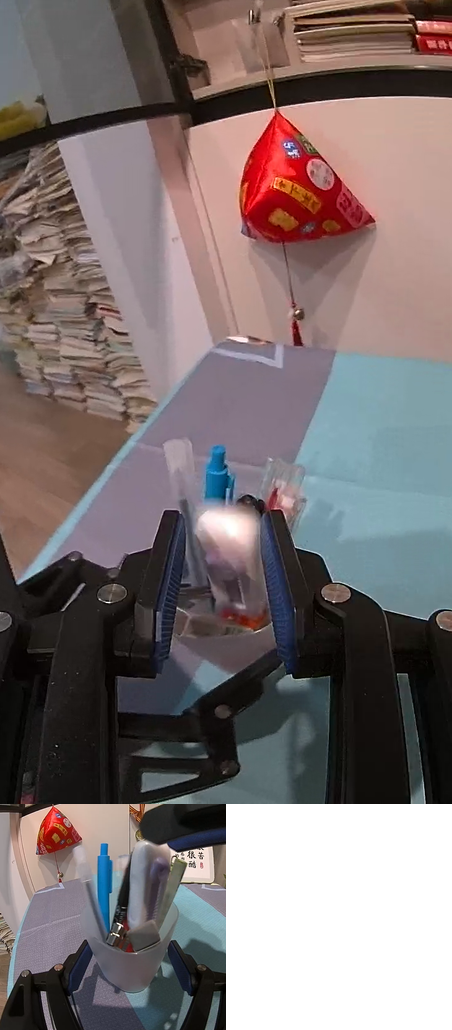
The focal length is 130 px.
the blue pen at 103,882 vs the surface at 74,876 nearer camera	blue pen at 103,882
farther of the surface at 66,880 and the red ornament at 55,834	surface at 66,880
the frosted plastic cup at 131,972 range from camera (metres)	0.090
3D dist the red ornament at 55,834 to the blue pen at 103,882 (metres)	0.378
the surface at 135,970 to the frosted plastic cup at 131,972 dist (metres)	0.005
the surface at 145,883 observed depth (metres)	0.067
